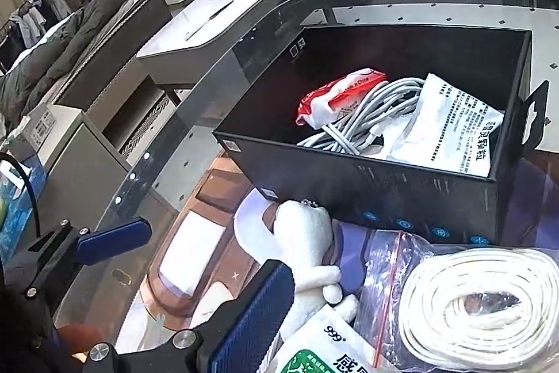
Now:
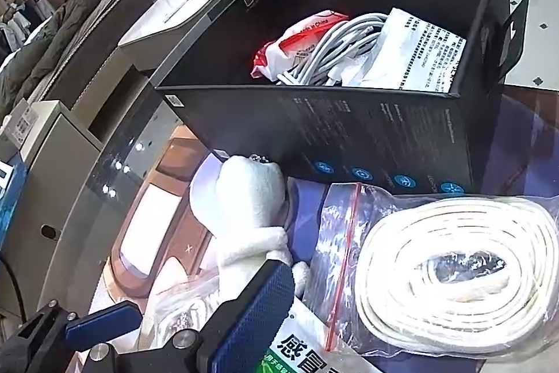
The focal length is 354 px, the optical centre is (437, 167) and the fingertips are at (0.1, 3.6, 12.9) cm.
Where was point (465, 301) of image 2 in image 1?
[488, 330]
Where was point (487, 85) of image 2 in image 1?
[512, 160]
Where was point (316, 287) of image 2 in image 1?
[365, 316]
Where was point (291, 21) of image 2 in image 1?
[334, 75]
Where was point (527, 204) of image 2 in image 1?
[538, 255]
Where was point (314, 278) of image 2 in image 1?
[364, 309]
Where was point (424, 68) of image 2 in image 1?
[455, 132]
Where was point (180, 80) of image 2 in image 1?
[236, 125]
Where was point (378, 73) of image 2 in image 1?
[418, 136]
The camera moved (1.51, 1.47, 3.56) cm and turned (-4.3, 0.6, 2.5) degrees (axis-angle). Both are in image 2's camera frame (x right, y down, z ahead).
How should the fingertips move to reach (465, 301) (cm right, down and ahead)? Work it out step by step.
Match in image 1: (488, 330)
Lens distortion: too large to triangulate
Depth ≈ 12.2 cm
Right of the camera ≈ 1.0 cm
Down from the camera ≈ 4.9 cm
Offset = (right, down, depth) − fingertips = (1.0, 4.9, 12.2) − (0.1, 3.6, 12.9) = (0.9, 1.3, -0.7) cm
If I closed now, would that point be between the fingertips? maybe
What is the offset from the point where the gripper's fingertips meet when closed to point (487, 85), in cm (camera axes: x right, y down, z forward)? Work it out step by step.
Match in image 1: (512, 160)
Lens distortion: small
Without the rotation = (512, 160) rotated by (4.3, -0.6, -2.5) degrees = (508, 130)
Disparity in y = 130 − 85 = 45 px
Pixels from centre = 130 − 167 = -37 px
Depth = (focal length × move down − pixels from centre × move ahead) / disparity = (354 × 1.47 − (-37) × 3.56) / 45 = (520.38 − (-131.72)) / 45 = 652.1 / 45 = 14.5 cm
Right of the camera = (x − centre x) × depth / focal length = (487 − 437) × 14.5 / 354 = 2.0 cm
Down from the camera = (y − centre y) × depth / focal length = (85 − 167) × 14.5 / 354 = -3.4 cm
Offset = (right, down, depth) − fingertips = (2.0, -3.4, 14.5) − (0.1, 3.6, 12.9) = (1.9, -7.0, 1.6) cm
If I closed now, would that point be between the fingertips? no
